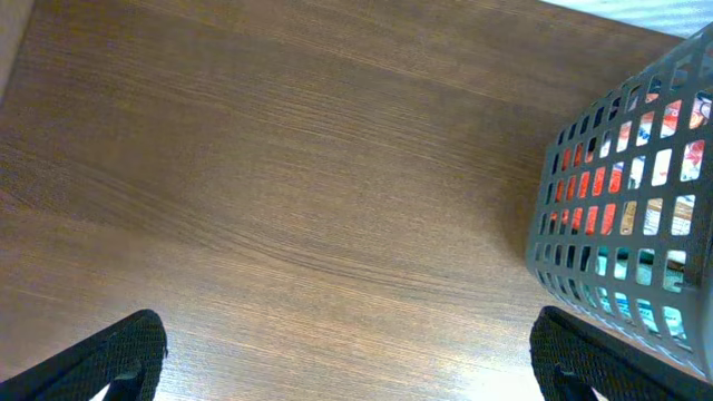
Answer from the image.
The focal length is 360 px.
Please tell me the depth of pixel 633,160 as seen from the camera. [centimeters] 27.1 cm
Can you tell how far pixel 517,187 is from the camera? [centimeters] 45.9 cm
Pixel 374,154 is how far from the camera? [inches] 18.0 in
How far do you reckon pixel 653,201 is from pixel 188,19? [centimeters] 52.8 cm
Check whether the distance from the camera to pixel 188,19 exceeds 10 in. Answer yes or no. Yes
